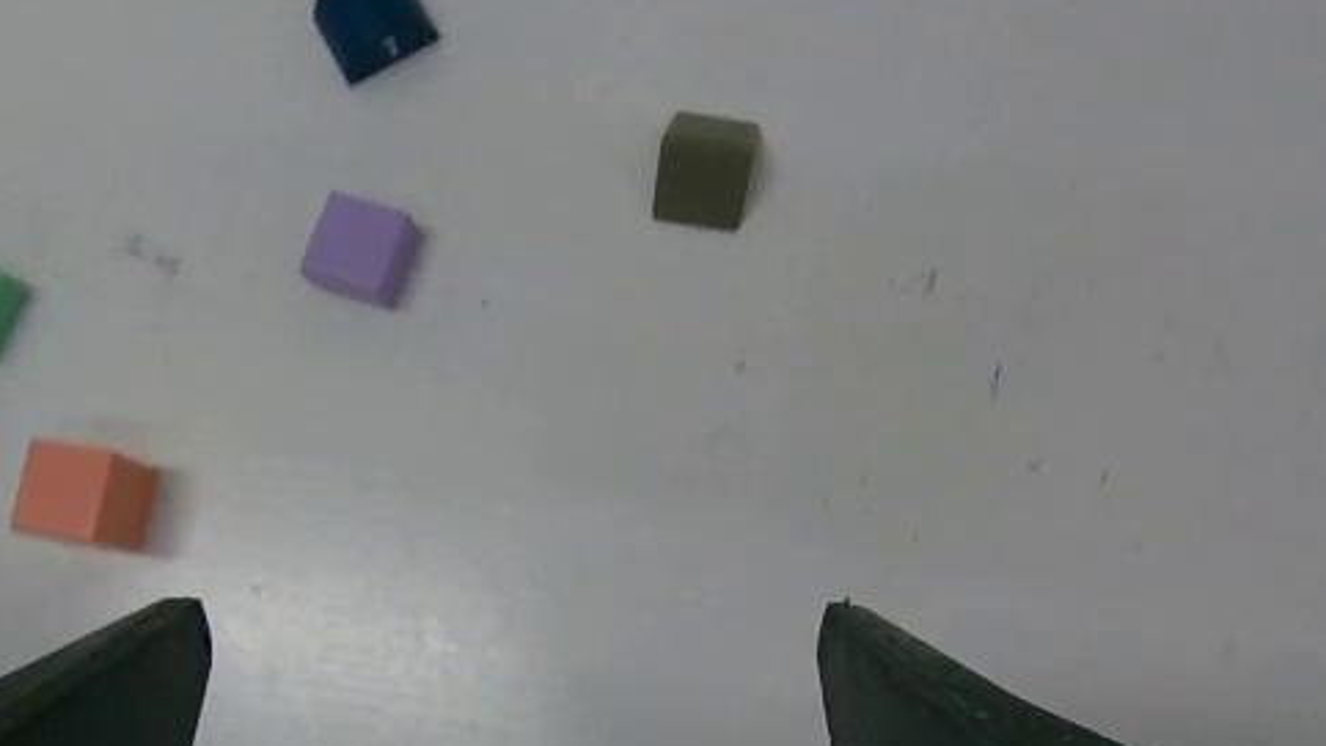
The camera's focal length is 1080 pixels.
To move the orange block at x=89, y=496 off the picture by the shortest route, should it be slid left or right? left
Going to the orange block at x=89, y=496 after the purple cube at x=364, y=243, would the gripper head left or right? left
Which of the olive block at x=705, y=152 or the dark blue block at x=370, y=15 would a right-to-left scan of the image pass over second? the dark blue block
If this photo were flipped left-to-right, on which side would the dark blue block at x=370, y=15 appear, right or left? right
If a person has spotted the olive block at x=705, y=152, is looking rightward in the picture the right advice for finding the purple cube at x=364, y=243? no
